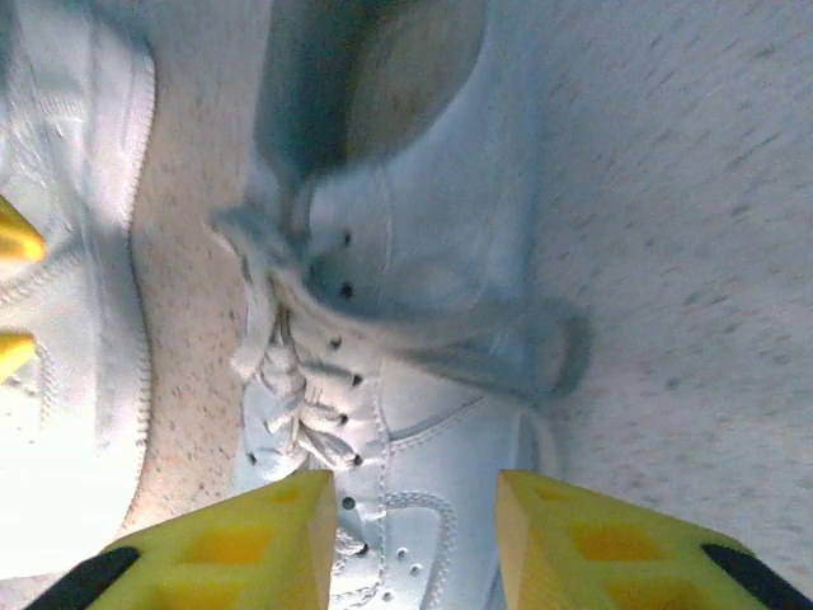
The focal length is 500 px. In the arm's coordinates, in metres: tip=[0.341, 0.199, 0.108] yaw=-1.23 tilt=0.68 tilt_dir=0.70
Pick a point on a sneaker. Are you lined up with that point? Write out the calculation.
Sneaker: at (388, 361)
Where the gripper would land if it went straight down: (465, 460)
Gap right in the picture ≈ -0.015 m
Gap up in the picture ≈ 0.027 m
Picture right, in the arm's axes = (cos(yaw), sin(yaw)) = (cos(-1.23), sin(-1.23)) = (0.334, -0.942)
Picture up, in the arm's axes = (-sin(yaw), cos(yaw)) = (0.942, 0.334)
Move = gap right · picture right + gap up · picture up = -0.015 · (0.334, -0.942) + 0.027 · (0.942, 0.334) = (0.020, 0.023) m
Target = tip + move = (0.341, 0.199) + (0.020, 0.023) = (0.361, 0.222) m
Distance to move = √(0.020² + 0.023²) = 0.030 m
Lined up (within 0.02 m)? 0.030 ≥ 0.02, so no
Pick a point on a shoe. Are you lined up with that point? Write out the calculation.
Shoe: at (78, 81)
Where the gripper would land if it went straight down: (465, 460)
Gap right in the picture ≈ -0.175 m
Gap up in the picture ≈ 0.162 m
Picture right, in the arm's axes = (cos(yaw), sin(yaw)) = (cos(-1.23), sin(-1.23)) = (0.334, -0.942)
Picture up, in the arm's axes = (-sin(yaw), cos(yaw)) = (0.942, 0.334)
Move = gap right · picture right + gap up · picture up = -0.175 · (0.334, -0.942) + 0.162 · (0.942, 0.334) = (0.094, 0.219) m
Target = tip + move = (0.341, 0.199) + (0.094, 0.219) = (0.435, 0.418) m
Distance to move = √(0.094² + 0.219²) = 0.238 m
Lined up (within 0.02 m)? 0.238 ≥ 0.02, so no
